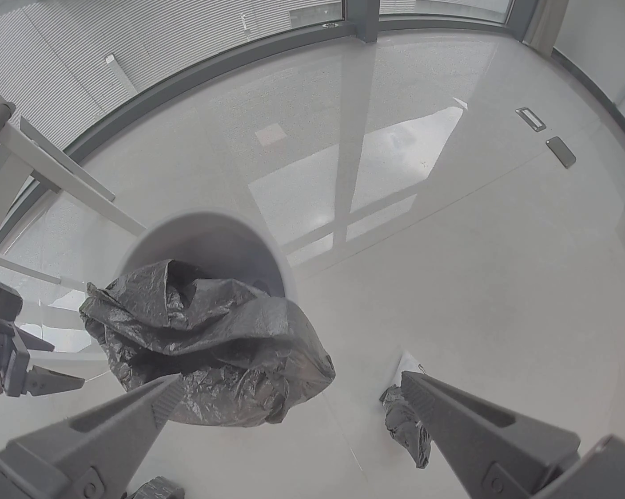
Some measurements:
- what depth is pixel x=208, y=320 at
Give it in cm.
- 17.3 centimetres
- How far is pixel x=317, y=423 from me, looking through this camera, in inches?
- 13.9 inches
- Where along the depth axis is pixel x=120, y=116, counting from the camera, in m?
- 0.651 metres
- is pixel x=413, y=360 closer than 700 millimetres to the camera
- yes
